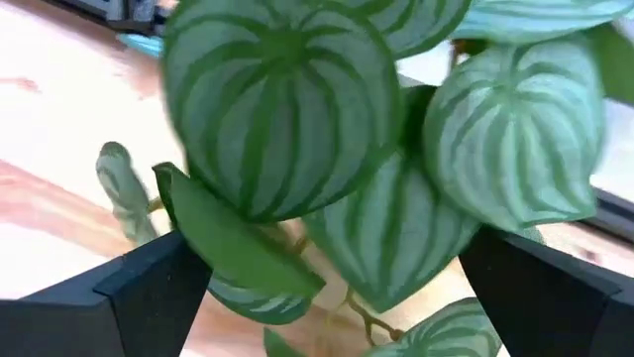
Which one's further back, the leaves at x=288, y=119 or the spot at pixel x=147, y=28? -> the spot at pixel x=147, y=28
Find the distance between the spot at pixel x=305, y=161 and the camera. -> 0.067 m
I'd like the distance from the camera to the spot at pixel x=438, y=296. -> 0.174 m
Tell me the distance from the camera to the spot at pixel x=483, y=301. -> 0.092 m
